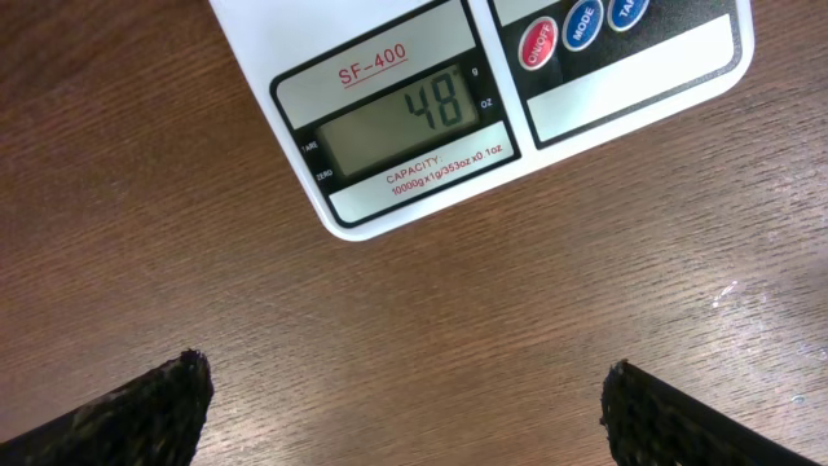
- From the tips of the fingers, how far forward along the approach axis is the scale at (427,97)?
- Close to 72 mm.
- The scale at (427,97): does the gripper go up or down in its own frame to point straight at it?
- Shift up.
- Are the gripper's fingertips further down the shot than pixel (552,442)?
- No.
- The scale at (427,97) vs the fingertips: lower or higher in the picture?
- The scale at (427,97) is higher in the picture.
